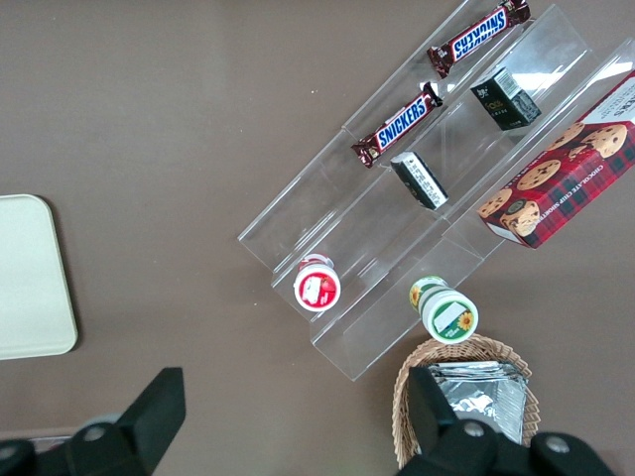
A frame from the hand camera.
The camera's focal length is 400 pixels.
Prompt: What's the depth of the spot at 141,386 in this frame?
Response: Close to 671 mm.

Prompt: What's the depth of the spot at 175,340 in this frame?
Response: Close to 626 mm.

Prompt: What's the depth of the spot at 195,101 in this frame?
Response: Close to 564 mm.

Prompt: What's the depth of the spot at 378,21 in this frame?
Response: Close to 555 mm.

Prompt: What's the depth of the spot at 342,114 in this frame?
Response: Close to 575 mm.

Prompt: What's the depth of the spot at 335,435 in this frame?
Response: Close to 658 mm.

